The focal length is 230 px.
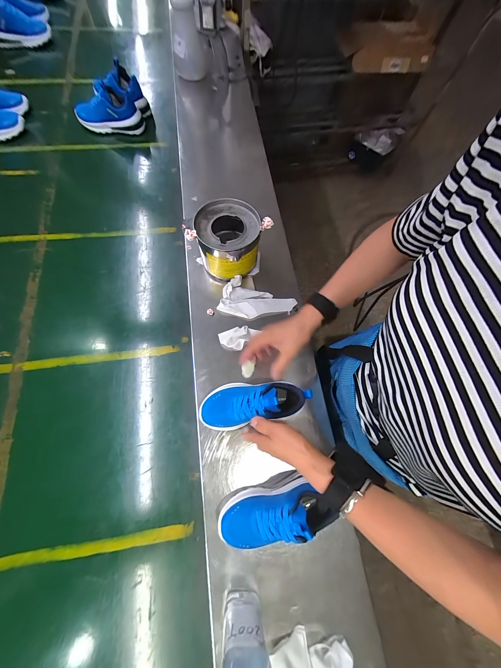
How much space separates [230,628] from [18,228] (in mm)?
1261

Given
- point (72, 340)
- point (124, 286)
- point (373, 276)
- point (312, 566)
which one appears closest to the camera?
point (373, 276)

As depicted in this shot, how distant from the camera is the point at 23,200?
794 mm

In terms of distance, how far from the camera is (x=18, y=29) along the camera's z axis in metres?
0.796

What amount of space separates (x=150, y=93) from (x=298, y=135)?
2.874ft

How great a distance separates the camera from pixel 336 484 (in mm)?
268

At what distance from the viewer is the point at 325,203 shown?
1.599 metres

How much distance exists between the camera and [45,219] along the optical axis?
0.638 meters

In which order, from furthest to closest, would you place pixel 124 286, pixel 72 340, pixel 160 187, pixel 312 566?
pixel 160 187, pixel 124 286, pixel 72 340, pixel 312 566

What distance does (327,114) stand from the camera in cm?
134.6

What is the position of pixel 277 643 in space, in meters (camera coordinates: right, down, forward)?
(0.042, 0.481, 0.356)

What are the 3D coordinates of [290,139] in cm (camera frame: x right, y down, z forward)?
(24.1, -116.1, 137.3)

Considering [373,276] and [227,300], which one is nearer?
[373,276]

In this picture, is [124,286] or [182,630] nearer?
[182,630]

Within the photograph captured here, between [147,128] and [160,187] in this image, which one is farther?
[147,128]

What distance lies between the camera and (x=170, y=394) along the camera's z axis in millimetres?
503

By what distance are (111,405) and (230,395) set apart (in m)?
0.261

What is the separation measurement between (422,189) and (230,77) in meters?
1.662

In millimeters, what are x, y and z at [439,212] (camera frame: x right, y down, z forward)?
(195, -126, 238)

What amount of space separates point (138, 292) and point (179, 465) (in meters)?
0.410

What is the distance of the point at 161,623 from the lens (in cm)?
37.8

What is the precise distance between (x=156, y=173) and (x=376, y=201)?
5.220 feet

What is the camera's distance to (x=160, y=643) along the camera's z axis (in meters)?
0.370
